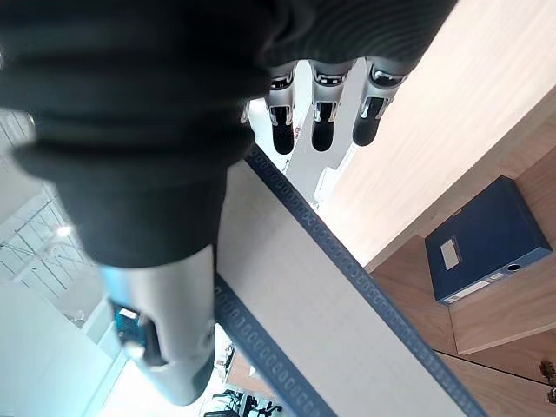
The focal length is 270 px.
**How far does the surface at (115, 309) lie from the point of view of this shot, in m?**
Seen from the camera, the surface at (115, 309) lies at a depth of 0.071 m.

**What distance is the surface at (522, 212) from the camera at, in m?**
The z-distance from the camera to the surface at (522, 212) is 0.463 m.

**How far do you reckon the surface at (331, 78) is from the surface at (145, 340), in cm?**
A string stretched from the surface at (331, 78) to the surface at (145, 340) would measure 13.3 cm.

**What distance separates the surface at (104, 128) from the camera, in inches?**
From the viewpoint of this photo, the surface at (104, 128) is 1.8 in away.

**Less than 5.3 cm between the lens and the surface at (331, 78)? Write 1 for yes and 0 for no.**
0

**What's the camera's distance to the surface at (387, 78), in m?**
The depth of the surface at (387, 78) is 0.121 m.

